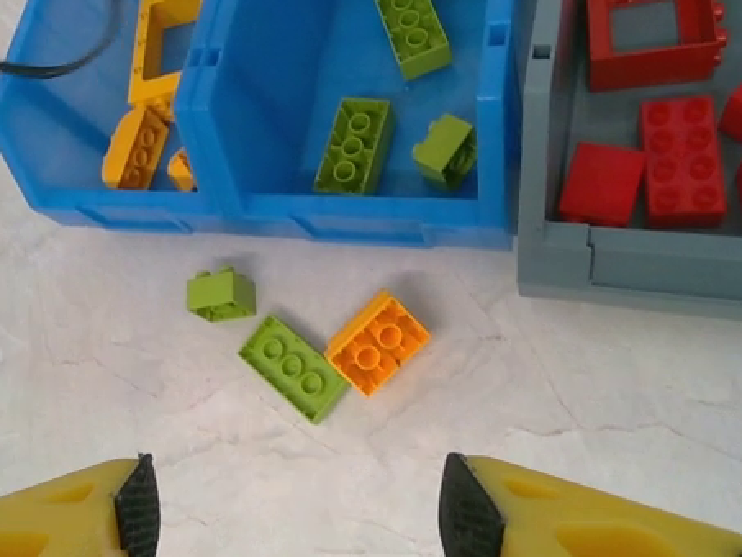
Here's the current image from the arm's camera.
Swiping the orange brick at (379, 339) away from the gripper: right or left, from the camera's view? right
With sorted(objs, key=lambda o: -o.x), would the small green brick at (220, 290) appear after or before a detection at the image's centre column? after
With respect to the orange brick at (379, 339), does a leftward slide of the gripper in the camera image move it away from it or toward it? away from it
